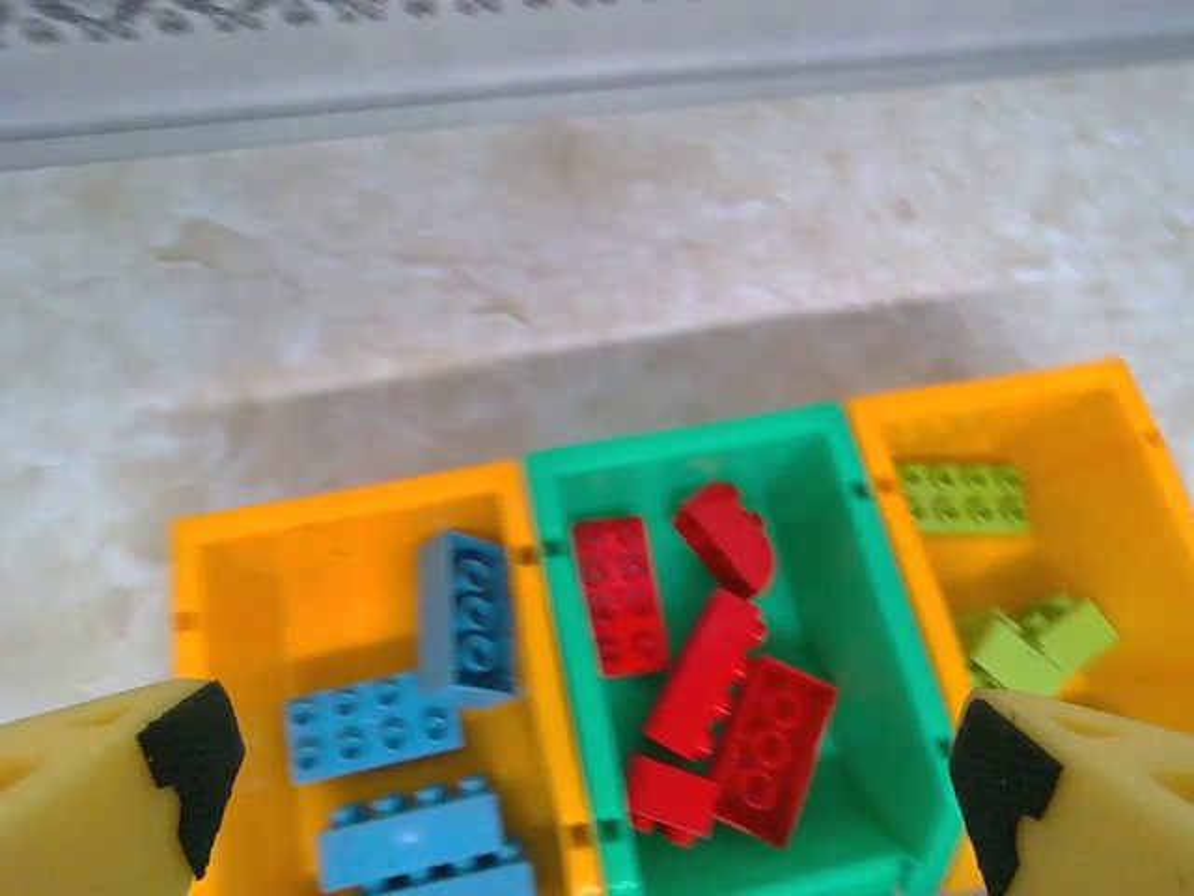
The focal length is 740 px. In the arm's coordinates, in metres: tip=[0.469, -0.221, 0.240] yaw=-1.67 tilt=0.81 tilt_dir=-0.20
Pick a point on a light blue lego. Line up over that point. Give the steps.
Light blue lego: at (375, 723)
Where the gripper would land: (539, 719)
Offset right in the picture: about -0.060 m
Offset up in the picture: about -0.002 m
Picture right, in the arm's axes = (cos(yaw), sin(yaw)) = (cos(-1.67), sin(-1.67)) = (-0.099, -0.995)
Picture up, in the arm's axes = (-sin(yaw), cos(yaw)) = (0.995, -0.099)
Move = offset right * picture right + offset up * picture up = -0.060 * (-0.099, -0.995) + (-0.002) * (0.995, -0.099) = (0.004, 0.060) m
Goal = tip + move = (0.469, -0.221) + (0.004, 0.060) = (0.473, -0.161) m
Length of the move = sqrt(0.004^2 + 0.060^2) = 0.060 m
Lined up to begin with (within 0.02 m)? 0.060 >= 0.02, so no
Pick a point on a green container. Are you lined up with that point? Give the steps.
Green container: at (881, 822)
Where the gripper would land: (539, 719)
Offset right in the picture: about 0.131 m
Offset up in the picture: about -0.036 m
Picture right, in the arm's axes = (cos(yaw), sin(yaw)) = (cos(-1.67), sin(-1.67)) = (-0.099, -0.995)
Picture up, in the arm's axes = (-sin(yaw), cos(yaw)) = (0.995, -0.099)
Move = offset right * picture right + offset up * picture up = 0.131 * (-0.099, -0.995) + (-0.036) * (0.995, -0.099) = (-0.049, -0.127) m
Goal = tip + move = (0.469, -0.221) + (-0.049, -0.127) = (0.420, -0.348) m
Length of the move = sqrt((-0.049)^2 + (-0.127)^2) = 0.136 m
Lined up (within 0.02 m)? 0.136 >= 0.02, so no
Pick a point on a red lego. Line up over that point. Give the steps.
Red lego: at (765, 764)
Where the gripper would land: (539, 719)
Offset right in the picture: about 0.090 m
Offset up in the picture: about -0.016 m
Picture right, in the arm's axes = (cos(yaw), sin(yaw)) = (cos(-1.67), sin(-1.67)) = (-0.099, -0.995)
Picture up, in the arm's axes = (-sin(yaw), cos(yaw)) = (0.995, -0.099)
Move = offset right * picture right + offset up * picture up = 0.090 * (-0.099, -0.995) + (-0.016) * (0.995, -0.099) = (-0.025, -0.088) m
Goal = tip + move = (0.469, -0.221) + (-0.025, -0.088) = (0.444, -0.309) m
Length of the move = sqrt((-0.025)^2 + (-0.088)^2) = 0.091 m
Lined up to begin with (within 0.02 m)? 0.091 >= 0.02, so no
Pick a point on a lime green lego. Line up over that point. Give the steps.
Lime green lego: at (956, 499)
Where the gripper would land: (539, 719)
Offset right in the picture: about 0.190 m
Offset up in the picture: about 0.096 m
Picture right, in the arm's axes = (cos(yaw), sin(yaw)) = (cos(-1.67), sin(-1.67)) = (-0.099, -0.995)
Picture up, in the arm's axes = (-sin(yaw), cos(yaw)) = (0.995, -0.099)
Move = offset right * picture right + offset up * picture up = 0.190 * (-0.099, -0.995) + 0.096 * (0.995, -0.099) = (0.077, -0.199) m
Goal = tip + move = (0.469, -0.221) + (0.077, -0.199) = (0.546, -0.420) m
Length of the move = sqrt(0.077^2 + (-0.199)^2) = 0.213 m
Lined up to begin with (within 0.02 m)? 0.213 >= 0.02, so no
